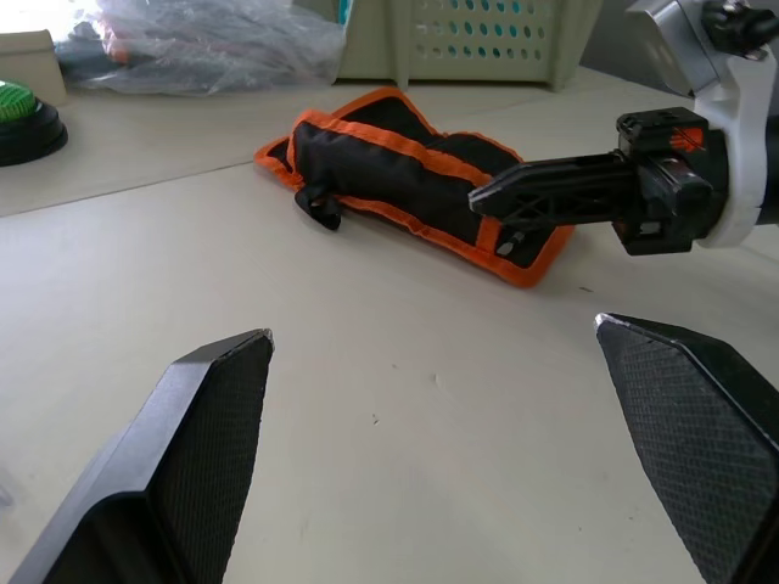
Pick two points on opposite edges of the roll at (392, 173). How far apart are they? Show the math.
Physical size ~ 17.5 cm
Edges: (296, 124), (554, 258)
Apparent size = sqrt((554 - 296)**2 + (258 - 124)**2) = 291 px
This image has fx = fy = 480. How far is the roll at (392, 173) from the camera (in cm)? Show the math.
Depth = focal length * physical size / apparent size = 480 * 17.5 / 291 = 28.9 cm
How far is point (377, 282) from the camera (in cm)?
25.1
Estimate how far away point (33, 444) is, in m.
0.160
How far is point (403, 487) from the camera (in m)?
0.162
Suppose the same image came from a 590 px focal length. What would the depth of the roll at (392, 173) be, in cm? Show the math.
Depth = focal length * physical size / apparent size = 590 * 17.5 / 291 = 35.5 cm
